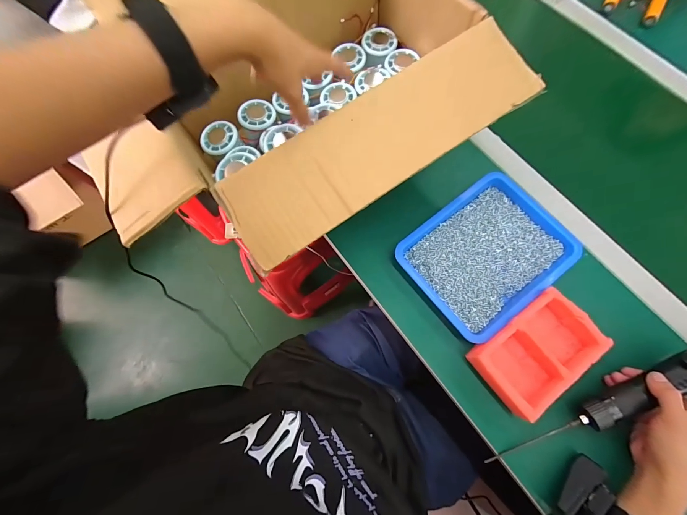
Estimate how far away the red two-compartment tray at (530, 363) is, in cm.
36.9
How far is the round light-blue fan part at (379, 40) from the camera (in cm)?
47.3
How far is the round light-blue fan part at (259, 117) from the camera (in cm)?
44.9
